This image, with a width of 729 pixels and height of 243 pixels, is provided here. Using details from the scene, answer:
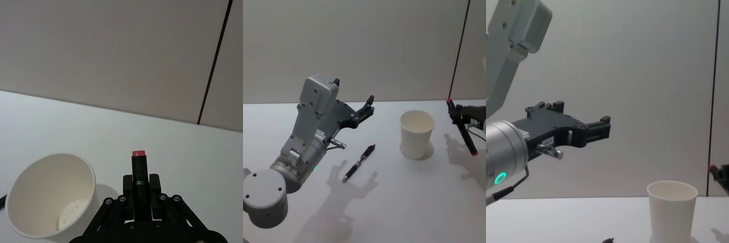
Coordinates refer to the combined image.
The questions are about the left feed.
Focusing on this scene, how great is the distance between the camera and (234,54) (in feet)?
0.88

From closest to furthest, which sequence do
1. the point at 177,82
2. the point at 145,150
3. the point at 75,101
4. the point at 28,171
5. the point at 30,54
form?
the point at 28,171
the point at 177,82
the point at 145,150
the point at 30,54
the point at 75,101

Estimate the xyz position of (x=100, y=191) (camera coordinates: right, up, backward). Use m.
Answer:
(-0.033, -0.112, -0.324)

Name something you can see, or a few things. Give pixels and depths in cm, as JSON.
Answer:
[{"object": "cup", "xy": [50, 202], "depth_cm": 25.5}]

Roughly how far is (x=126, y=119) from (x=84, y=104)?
0.11 m

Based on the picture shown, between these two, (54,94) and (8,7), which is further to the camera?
(54,94)

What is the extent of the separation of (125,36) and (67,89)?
7.48 inches

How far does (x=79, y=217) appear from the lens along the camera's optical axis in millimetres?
183

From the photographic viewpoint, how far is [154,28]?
11.08 inches

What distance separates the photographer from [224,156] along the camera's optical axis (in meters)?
0.34

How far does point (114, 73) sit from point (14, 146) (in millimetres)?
238

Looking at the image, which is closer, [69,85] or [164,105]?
[164,105]

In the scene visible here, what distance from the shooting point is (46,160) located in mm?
230

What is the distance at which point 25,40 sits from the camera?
374 millimetres

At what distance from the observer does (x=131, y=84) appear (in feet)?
1.22

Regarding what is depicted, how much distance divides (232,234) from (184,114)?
8.28 inches

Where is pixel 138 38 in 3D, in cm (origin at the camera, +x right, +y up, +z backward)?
(2.7, 12.6, -30.0)

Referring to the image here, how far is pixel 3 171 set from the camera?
1.193 feet
